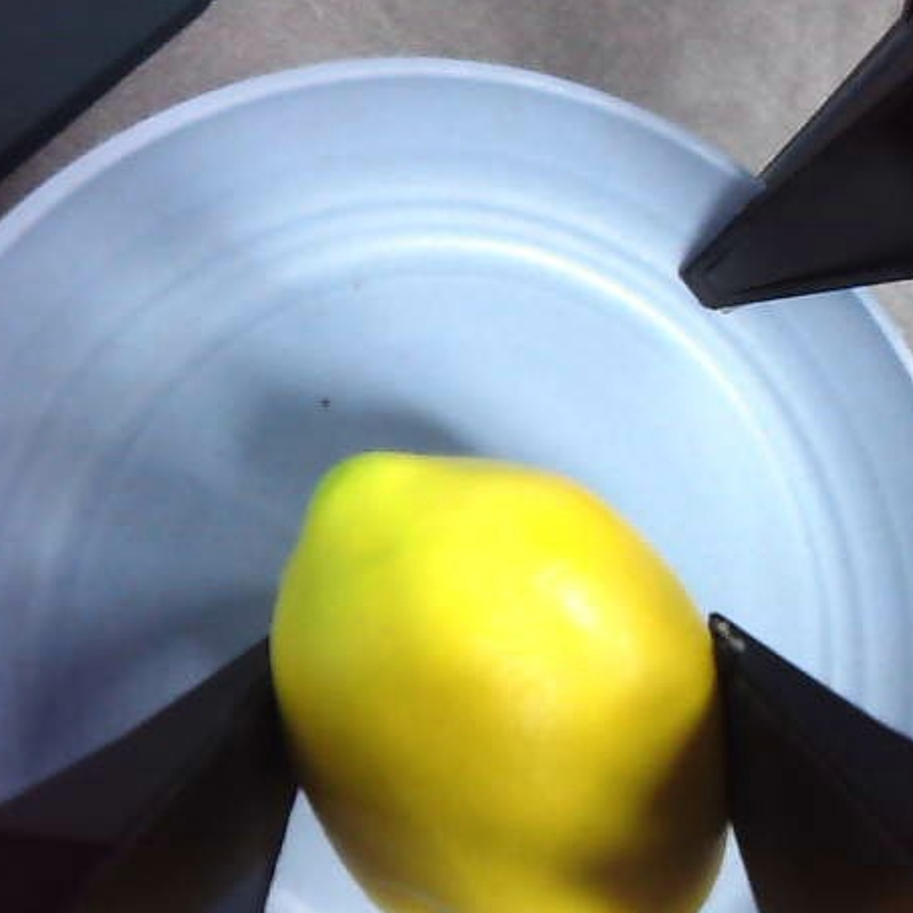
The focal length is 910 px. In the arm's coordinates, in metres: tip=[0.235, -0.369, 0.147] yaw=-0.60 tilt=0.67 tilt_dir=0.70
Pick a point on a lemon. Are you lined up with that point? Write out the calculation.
Lemon: at (494, 668)
Where the gripper would land, going straight down: (506, 648)
Error right in the image ~ -0.008 m
Error up in the image ~ -0.006 m
Image right, in the arm's axes = (cos(yaw), sin(yaw)) = (cos(-0.60), sin(-0.60)) = (0.825, -0.565)
Image up, in the arm's axes = (-sin(yaw), cos(yaw)) = (0.565, 0.825)
Move = error right * image right + error up * image up = -0.008 * (0.825, -0.565) + (-0.006) * (0.565, 0.825) = (-0.010, 0.000) m
Target = tip + move = (0.235, -0.369) + (-0.010, 0.000) = (0.225, -0.369) m
Distance to move = sqrt((-0.010)**2 + 0.000**2) = 0.010 m
Lined up (within 0.02 m)? 0.010 < 0.02, so yes
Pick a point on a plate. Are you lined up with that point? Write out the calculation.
Plate: at (418, 254)
Where the gripper would land, going straight down: (506, 648)
Error right in the image ~ -0.008 m
Error up in the image ~ 0.094 m
Image right, in the arm's axes = (cos(yaw), sin(yaw)) = (cos(-0.60), sin(-0.60)) = (0.825, -0.565)
Image up, in the arm's axes = (-sin(yaw), cos(yaw)) = (0.565, 0.825)
Move = error right * image right + error up * image up = -0.008 * (0.825, -0.565) + 0.094 * (0.565, 0.825) = (0.047, 0.082) m
Target = tip + move = (0.235, -0.369) + (0.047, 0.082) = (0.282, -0.287) m
Distance to move = sqrt(0.047**2 + 0.082**2) = 0.095 m
Lined up (within 0.02 m)? 0.095 >= 0.02, so no
